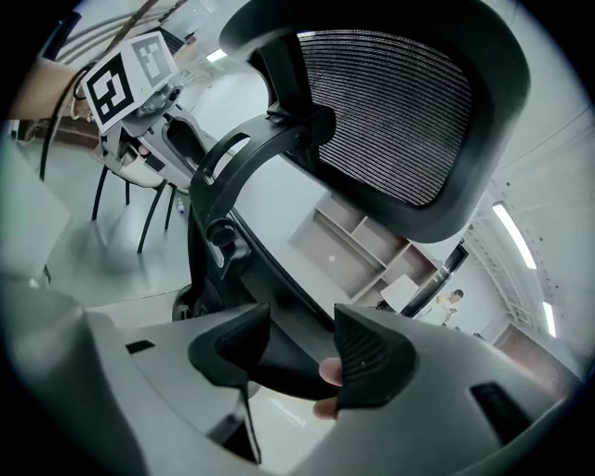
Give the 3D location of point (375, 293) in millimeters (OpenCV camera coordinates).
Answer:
(496, 368, 817)

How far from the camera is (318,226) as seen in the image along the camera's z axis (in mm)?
1045

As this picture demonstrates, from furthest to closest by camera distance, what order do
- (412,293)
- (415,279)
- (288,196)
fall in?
(288,196) → (415,279) → (412,293)

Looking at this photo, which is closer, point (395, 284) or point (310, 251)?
point (395, 284)

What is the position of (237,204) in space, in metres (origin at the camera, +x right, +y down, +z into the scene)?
(-0.641, -0.334, 1.378)

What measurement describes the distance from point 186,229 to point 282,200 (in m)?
0.858

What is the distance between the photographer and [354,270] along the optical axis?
94.0 cm

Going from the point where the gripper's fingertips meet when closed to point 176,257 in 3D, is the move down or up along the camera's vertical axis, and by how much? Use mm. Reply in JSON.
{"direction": "down", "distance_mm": 82}

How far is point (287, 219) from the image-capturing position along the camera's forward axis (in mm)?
1099

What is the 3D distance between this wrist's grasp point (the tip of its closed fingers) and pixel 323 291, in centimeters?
75.8

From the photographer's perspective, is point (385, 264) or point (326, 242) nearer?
point (385, 264)

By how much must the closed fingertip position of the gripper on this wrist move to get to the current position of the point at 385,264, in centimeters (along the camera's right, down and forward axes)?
(56.0, 12.4, 70.5)

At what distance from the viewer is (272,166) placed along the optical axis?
1.194m

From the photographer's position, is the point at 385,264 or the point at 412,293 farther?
the point at 385,264

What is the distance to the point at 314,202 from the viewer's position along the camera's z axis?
38.76 inches

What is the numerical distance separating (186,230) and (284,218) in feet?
2.761

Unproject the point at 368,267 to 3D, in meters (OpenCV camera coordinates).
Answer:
(0.474, 0.207, 0.892)

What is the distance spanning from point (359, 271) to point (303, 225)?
51.7cm

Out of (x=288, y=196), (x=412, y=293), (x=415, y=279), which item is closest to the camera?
(x=412, y=293)

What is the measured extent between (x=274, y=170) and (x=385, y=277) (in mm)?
1210

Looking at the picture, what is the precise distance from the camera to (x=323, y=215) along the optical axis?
100.2 centimetres

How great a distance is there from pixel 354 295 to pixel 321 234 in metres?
0.500

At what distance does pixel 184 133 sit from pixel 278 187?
1.069 meters

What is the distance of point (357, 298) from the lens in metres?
0.863

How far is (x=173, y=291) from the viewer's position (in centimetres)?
59.5

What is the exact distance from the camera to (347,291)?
94.7 centimetres

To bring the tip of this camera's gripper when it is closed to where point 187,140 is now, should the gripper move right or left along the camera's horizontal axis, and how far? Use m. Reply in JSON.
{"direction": "left", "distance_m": 0.148}
